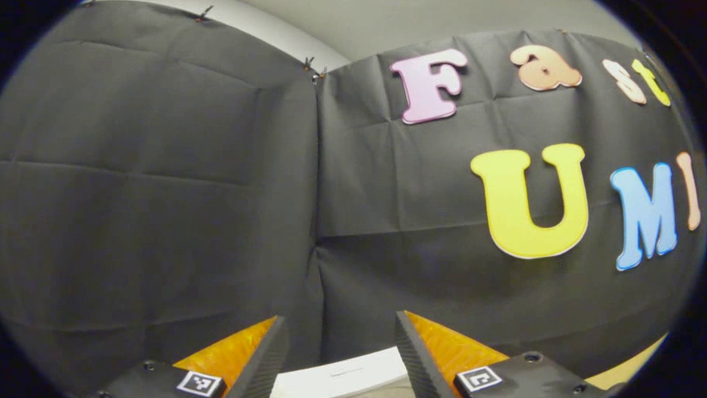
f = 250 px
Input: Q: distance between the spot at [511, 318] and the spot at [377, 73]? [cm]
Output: 112.4
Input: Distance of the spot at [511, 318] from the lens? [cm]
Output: 49.5
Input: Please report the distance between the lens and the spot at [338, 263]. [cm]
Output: 78.5
